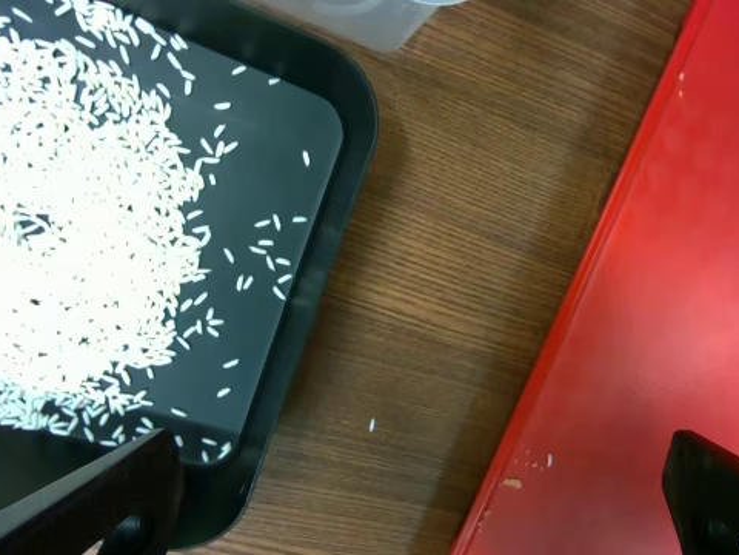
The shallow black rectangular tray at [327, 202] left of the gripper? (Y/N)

Y

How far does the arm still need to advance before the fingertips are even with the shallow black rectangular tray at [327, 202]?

4.9 inches along the approach axis.

